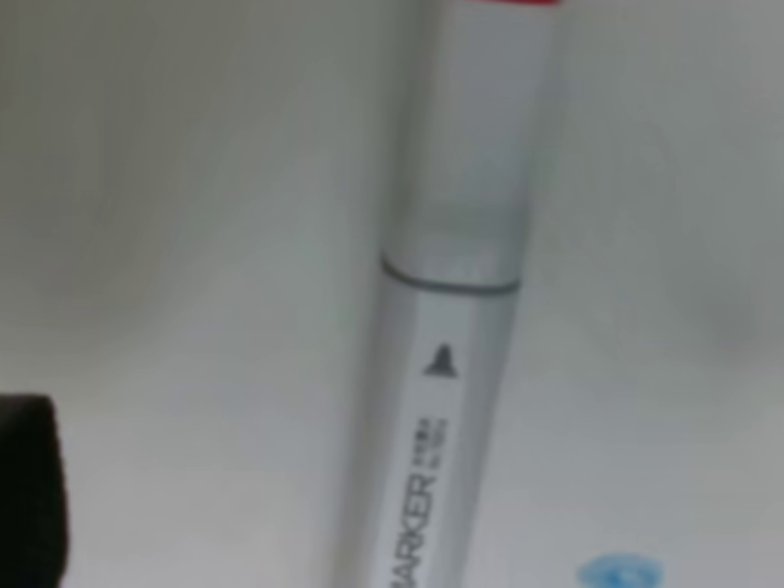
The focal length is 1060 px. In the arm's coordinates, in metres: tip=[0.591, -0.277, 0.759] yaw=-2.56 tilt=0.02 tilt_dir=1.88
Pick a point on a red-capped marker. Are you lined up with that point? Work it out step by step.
Red-capped marker: at (456, 272)
Spot straight below the gripper: (448, 373)
Gap right in the image ≈ 0.001 m
Gap up in the image ≈ 0.014 m
Image right, in the arm's axes = (cos(yaw), sin(yaw)) = (cos(-2.56), sin(-2.56)) = (-0.836, -0.549)
Image up, in the arm's axes = (-sin(yaw), cos(yaw)) = (0.549, -0.836)
Move = gap right × image right + gap up × image up = 0.001 × (-0.836, -0.549) + 0.014 × (0.549, -0.836) = (0.007, -0.012) m
Target = tip + move = (0.591, -0.277) + (0.007, -0.012) = (0.598, -0.289) m
Length of the move = √(0.007² + (-0.012)²) = 0.014 m
Lined up (within 0.02 m)? 0.014 < 0.02, so yes
